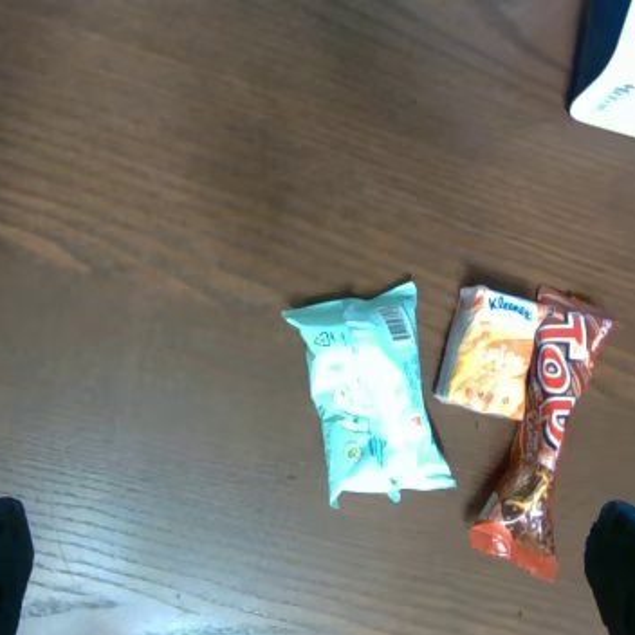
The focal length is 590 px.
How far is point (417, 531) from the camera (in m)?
0.370
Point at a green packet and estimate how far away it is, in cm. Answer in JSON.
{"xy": [359, 332], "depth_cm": 33.5}
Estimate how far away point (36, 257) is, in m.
0.338
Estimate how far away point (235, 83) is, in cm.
36.4
